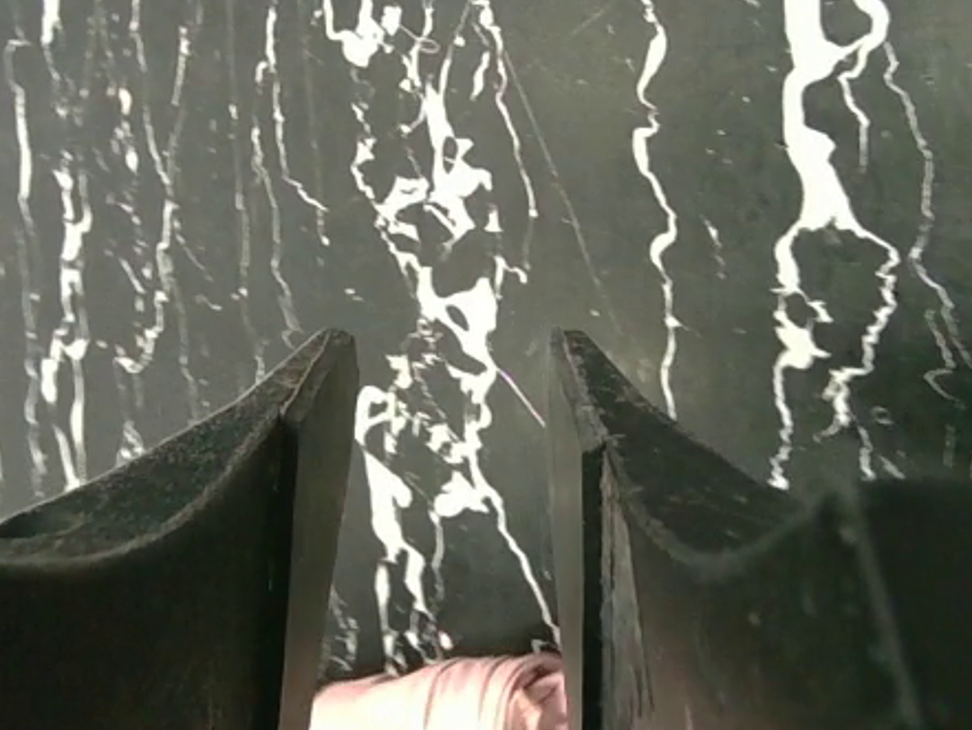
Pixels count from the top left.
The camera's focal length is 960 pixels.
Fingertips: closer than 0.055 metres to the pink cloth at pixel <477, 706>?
no
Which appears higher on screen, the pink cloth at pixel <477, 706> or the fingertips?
the fingertips
